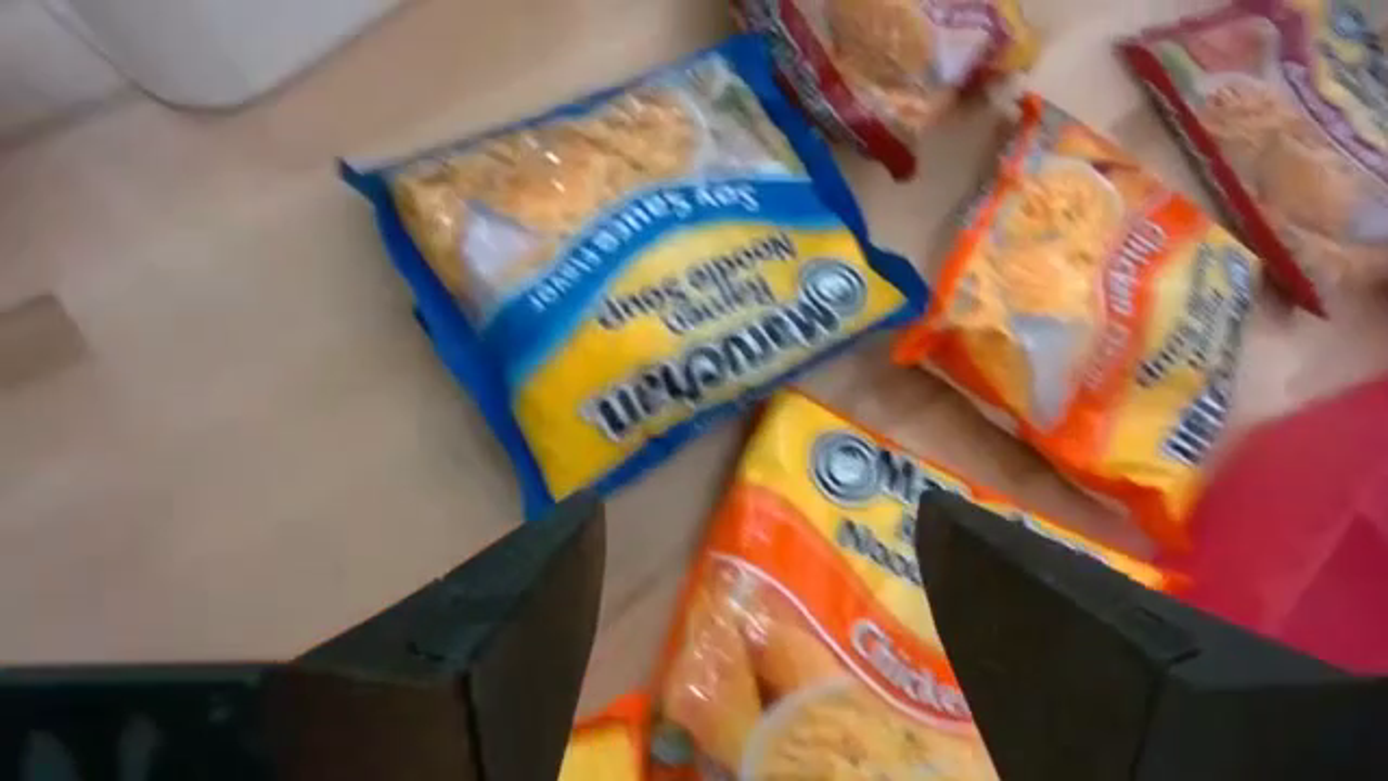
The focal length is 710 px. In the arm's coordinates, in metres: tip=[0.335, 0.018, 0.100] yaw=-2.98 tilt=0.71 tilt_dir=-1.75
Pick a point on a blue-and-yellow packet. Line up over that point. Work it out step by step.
Blue-and-yellow packet: pixel (640, 283)
Spot straight below the gripper: (638, 569)
Offset right in the image ≈ -0.008 m
Offset up in the image ≈ 0.075 m
Image right, in the arm's axes = (cos(yaw), sin(yaw)) = (cos(-2.98), sin(-2.98)) = (-0.987, -0.161)
Image up, in the arm's axes = (-sin(yaw), cos(yaw)) = (0.161, -0.987)
Move = offset right × image right + offset up × image up = -0.008 × (-0.987, -0.161) + 0.075 × (0.161, -0.987) = (0.020, -0.073) m
Goal = tip + move = (0.335, 0.018) + (0.020, -0.073) = (0.355, -0.055) m
Length of the move = √(0.020² + (-0.073)²) = 0.076 m
Already lined up (within 0.02 m)? 0.076 ≥ 0.02, so no
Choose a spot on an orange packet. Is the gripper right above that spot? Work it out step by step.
Orange packet: pixel (846, 649)
Spot straight below the gripper: (638, 569)
Offset right in the image ≈ 0.049 m
Offset up in the image ≈ -0.022 m
Image right, in the arm's axes = (cos(yaw), sin(yaw)) = (cos(-2.98), sin(-2.98)) = (-0.987, -0.161)
Image up, in the arm's axes = (-sin(yaw), cos(yaw)) = (0.161, -0.987)
Move = offset right × image right + offset up × image up = 0.049 × (-0.987, -0.161) + (-0.022) × (0.161, -0.987) = (-0.052, 0.014) m
Goal = tip + move = (0.335, 0.018) + (-0.052, 0.014) = (0.283, 0.032) m
Length of the move = √((-0.052)² + 0.014²) = 0.054 m
Lined up (within 0.02 m)? 0.054 ≥ 0.02, so no
